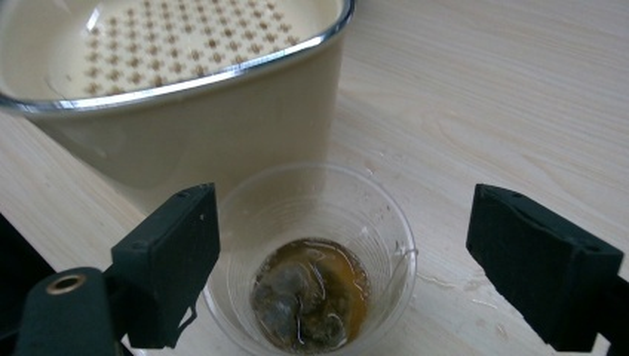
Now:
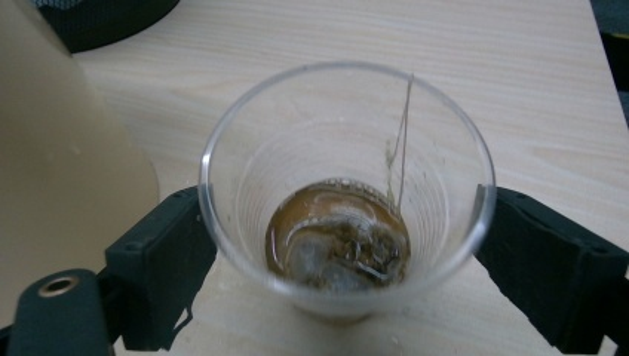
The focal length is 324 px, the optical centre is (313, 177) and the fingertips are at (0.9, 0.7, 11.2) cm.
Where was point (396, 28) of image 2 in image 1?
[538, 80]
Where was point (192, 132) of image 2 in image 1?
[353, 127]
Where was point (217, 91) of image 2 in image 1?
[375, 99]
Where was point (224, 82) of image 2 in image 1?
[382, 93]
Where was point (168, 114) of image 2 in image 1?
[336, 109]
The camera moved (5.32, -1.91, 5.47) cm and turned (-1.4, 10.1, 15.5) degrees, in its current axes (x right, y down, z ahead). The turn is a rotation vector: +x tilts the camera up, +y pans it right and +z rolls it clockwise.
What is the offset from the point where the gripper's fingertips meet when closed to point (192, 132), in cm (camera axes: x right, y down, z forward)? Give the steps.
Same point in image 1: (353, 127)
Lens distortion: small
Without the rotation = (353, 127) rotated by (1.4, -10.1, -15.5) degrees = (280, 118)
Shift in x = 280 − 192 = 88 px
Pixels from centre = 280 − 313 = -33 px
Depth = (focal length × move right − pixels from centre × move ahead) ÷ shift = (324 × 5.32 − (-33) × 5.47) ÷ 88 = (1723.68 − (-180.51)) ÷ 88 = 1904.19 ÷ 88 = 21.6 cm
Right of the camera = (x − centre x) × depth ÷ focal length = (192 − 313) × 21.6 ÷ 324 = -8.1 cm
Down from the camera = (y − centre y) × depth ÷ focal length = (132 − 177) × 21.6 ÷ 324 = -3.0 cm
Offset = (right, down, depth) − fingertips = (-8.1, -3.0, 21.6) − (0.9, 0.7, 11.2) = (-9.0, -3.7, 10.4) cm
If I closed now, would that point be between the fingertips? no
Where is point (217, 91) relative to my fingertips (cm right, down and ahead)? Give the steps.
Same point in image 1: (375, 99)
Lens distortion: small
Without the rotation = (375, 99) rotated by (1.4, -10.1, -15.5) degrees = (294, 86)
Shift in x = 294 − 217 = 77 px
Pixels from centre = 294 − 313 = -19 px
Depth = (focal length × move right − pixels from centre × move ahead) ÷ shift = (324 × 5.32 − (-19) × 5.47) ÷ 77 = (1723.68 − (-103.93)) ÷ 77 = 1827.61 ÷ 77 = 23.7 cm
Right of the camera = (x − centre x) × depth ÷ focal length = (217 − 313) × 23.7 ÷ 324 = -7.0 cm
Down from the camera = (y − centre y) × depth ÷ focal length = (91 − 177) × 23.7 ÷ 324 = -6.3 cm
Offset = (right, down, depth) − fingertips = (-7.0, -6.3, 23.7) − (0.9, 0.7, 11.2) = (-7.9, -7.0, 12.5) cm
If I closed now, would that point be between the fingertips? no
